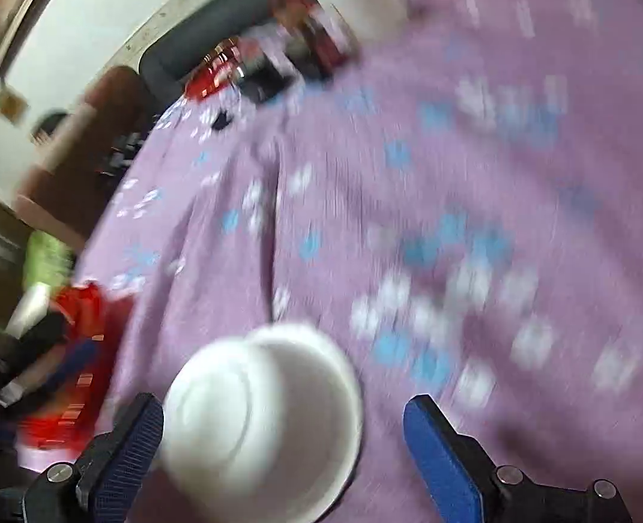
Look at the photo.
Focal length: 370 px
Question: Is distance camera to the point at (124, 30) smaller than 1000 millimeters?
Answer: No

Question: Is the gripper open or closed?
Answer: The gripper is open.

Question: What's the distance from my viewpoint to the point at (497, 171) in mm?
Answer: 206

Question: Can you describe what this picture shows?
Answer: A gripper with blue pads reaches toward a white object on a purple, flower-patterned cloth, with blurry clutter in the background.

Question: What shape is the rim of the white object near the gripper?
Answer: Round

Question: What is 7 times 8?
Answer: 7 times 8 is 56.

